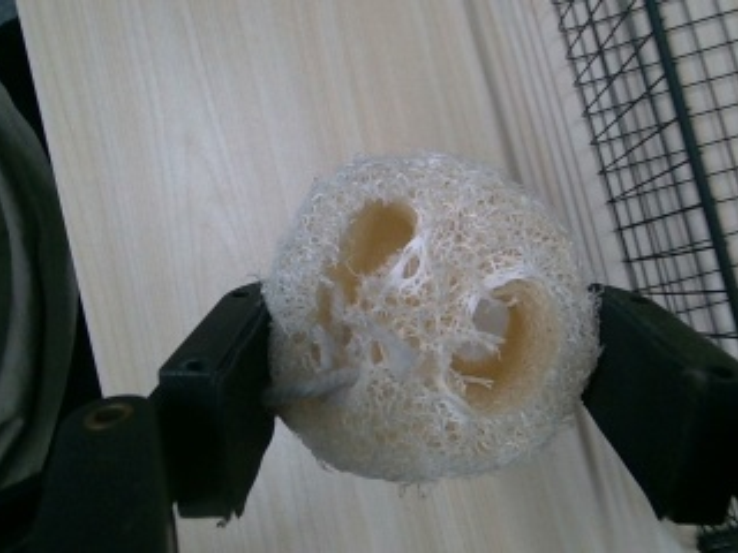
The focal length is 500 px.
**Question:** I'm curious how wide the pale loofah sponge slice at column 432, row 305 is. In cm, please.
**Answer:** 5 cm

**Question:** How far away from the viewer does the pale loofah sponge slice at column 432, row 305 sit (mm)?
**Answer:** 74 mm

